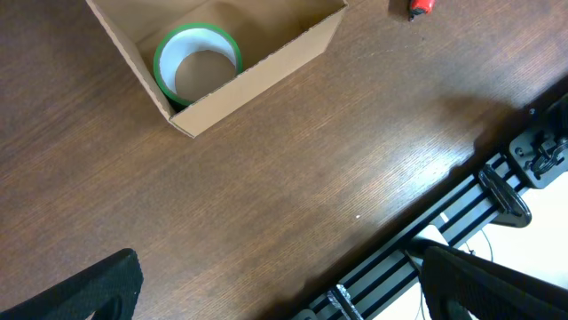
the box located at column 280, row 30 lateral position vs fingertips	left 0.5cm
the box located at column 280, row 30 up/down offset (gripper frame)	up 6.0cm
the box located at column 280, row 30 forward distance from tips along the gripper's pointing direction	31.9cm
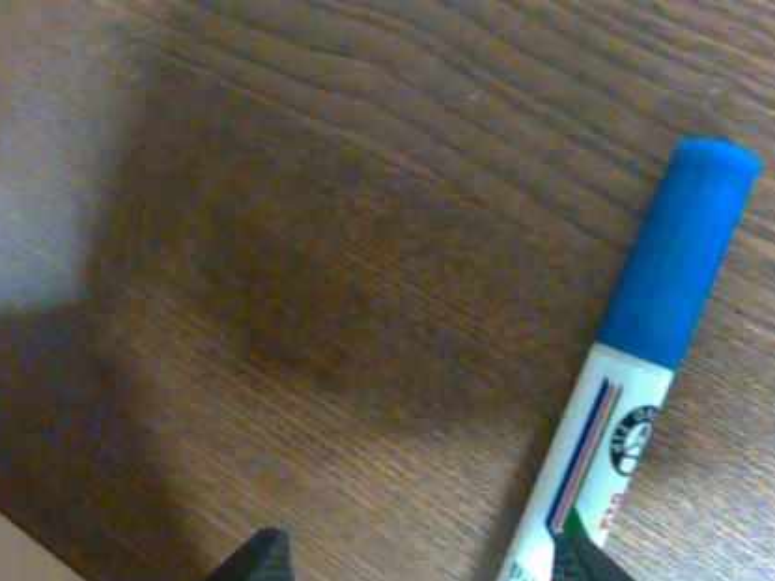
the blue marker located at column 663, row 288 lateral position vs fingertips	right 4.1cm
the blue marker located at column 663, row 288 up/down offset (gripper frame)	up 3.5cm
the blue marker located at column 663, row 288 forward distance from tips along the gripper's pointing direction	2.6cm
